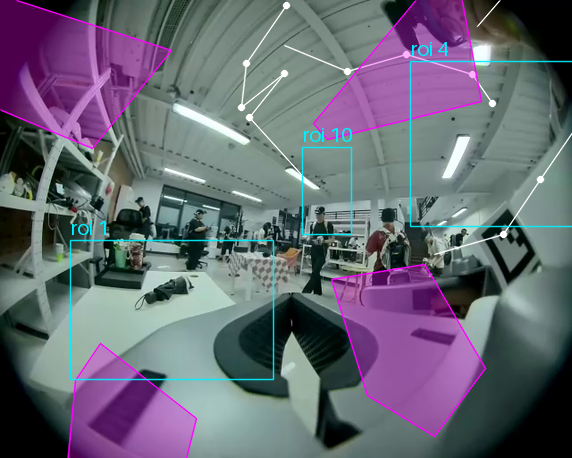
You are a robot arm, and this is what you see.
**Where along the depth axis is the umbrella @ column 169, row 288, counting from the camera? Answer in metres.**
The umbrella @ column 169, row 288 sits about 0.41 m away.

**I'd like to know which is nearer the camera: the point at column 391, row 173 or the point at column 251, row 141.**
The point at column 251, row 141 is nearer the lens.

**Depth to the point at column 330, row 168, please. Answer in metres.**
Somewhere near 3.01 m.

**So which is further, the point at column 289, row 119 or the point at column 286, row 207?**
The farther one is the point at column 286, row 207.

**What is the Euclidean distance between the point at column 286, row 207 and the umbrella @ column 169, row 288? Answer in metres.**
Approximately 4.97 m.

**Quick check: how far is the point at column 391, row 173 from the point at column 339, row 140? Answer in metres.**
1.65 m

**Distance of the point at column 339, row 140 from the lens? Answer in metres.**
Looks like 2.08 m.

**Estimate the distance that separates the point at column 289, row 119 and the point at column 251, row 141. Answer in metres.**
The distance is about 0.83 m.

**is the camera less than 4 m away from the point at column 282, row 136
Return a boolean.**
True

